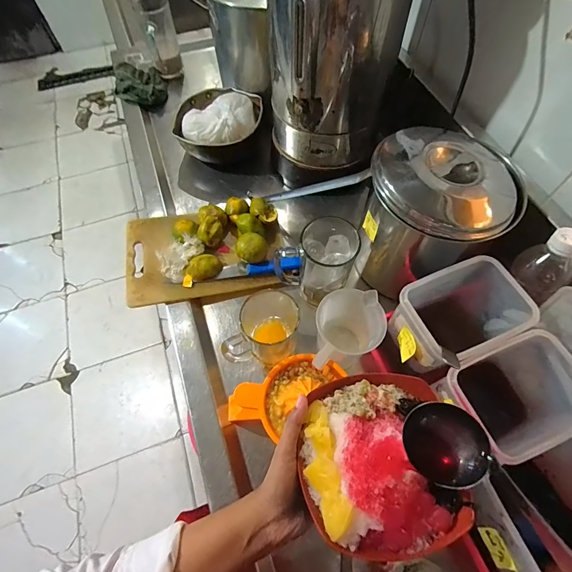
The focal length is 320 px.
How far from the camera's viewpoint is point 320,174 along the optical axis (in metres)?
0.681

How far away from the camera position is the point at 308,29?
1.466 ft

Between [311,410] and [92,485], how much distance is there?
49.83 inches

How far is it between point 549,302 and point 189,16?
1.458 meters

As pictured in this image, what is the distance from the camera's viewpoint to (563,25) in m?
0.411

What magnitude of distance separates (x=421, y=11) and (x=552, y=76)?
31.4 cm

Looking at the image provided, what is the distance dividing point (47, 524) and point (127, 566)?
1.195m

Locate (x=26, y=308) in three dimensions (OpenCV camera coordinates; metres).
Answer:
(-1.194, 0.102, 1.492)

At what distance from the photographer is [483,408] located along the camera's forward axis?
478mm

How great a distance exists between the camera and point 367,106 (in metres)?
0.583

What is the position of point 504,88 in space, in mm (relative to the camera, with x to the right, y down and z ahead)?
(347, -314, 515)

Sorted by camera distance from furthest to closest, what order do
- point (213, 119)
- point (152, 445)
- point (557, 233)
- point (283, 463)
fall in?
point (152, 445)
point (213, 119)
point (557, 233)
point (283, 463)

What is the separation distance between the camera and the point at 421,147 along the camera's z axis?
435mm

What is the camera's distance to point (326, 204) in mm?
713

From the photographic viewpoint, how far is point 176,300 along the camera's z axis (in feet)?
1.873

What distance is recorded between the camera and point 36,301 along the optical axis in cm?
151.2

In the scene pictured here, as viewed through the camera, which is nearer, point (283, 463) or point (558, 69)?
point (283, 463)

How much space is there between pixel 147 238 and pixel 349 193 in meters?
0.426

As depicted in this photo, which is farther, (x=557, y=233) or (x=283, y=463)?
(x=557, y=233)

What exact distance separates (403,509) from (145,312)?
139.4 centimetres

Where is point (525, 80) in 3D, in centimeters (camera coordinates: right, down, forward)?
(35.4, -30.3, 47.8)

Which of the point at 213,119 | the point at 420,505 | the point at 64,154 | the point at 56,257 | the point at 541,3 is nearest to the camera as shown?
the point at 420,505

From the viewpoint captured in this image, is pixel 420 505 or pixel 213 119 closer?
pixel 420 505
